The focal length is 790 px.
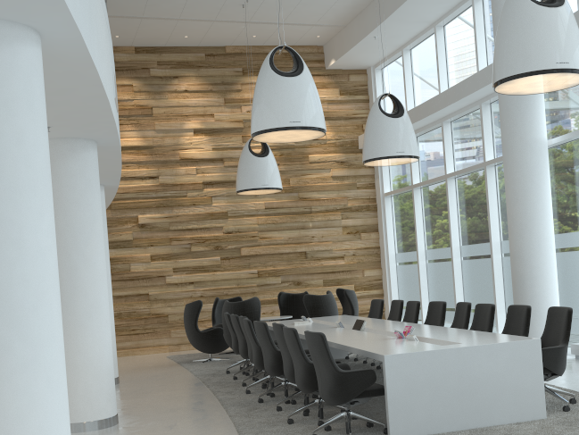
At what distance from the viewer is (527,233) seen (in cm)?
1113

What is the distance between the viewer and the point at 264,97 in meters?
9.04

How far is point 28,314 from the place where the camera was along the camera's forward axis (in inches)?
187

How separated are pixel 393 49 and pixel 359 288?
5396mm

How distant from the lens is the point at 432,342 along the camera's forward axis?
7.75 meters

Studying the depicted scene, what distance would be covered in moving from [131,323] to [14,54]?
12947 mm

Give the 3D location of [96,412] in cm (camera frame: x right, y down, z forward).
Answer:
(-204, 207, 845)

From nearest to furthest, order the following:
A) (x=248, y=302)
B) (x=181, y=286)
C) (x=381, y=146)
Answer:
1. (x=381, y=146)
2. (x=248, y=302)
3. (x=181, y=286)

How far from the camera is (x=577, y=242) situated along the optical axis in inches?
443

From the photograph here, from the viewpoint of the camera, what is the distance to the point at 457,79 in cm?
1498

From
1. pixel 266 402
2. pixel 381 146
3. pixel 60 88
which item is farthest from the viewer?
pixel 381 146

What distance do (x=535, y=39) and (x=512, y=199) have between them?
4.62 metres

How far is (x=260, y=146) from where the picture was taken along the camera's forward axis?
59.5 ft

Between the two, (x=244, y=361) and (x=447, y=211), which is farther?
(x=447, y=211)

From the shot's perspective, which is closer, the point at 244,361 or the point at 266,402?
the point at 266,402

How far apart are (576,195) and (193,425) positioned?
6.50 meters

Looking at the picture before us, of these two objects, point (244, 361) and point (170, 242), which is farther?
point (170, 242)

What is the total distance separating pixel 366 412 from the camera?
7.99m

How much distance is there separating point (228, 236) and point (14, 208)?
1303 cm

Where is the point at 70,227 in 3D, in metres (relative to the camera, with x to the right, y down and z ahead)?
(-2.30, 0.11, 8.54)

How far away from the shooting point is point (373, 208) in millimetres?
18442

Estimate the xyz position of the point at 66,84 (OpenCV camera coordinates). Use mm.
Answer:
(-1736, -1031, 6437)

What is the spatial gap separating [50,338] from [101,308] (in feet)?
12.6
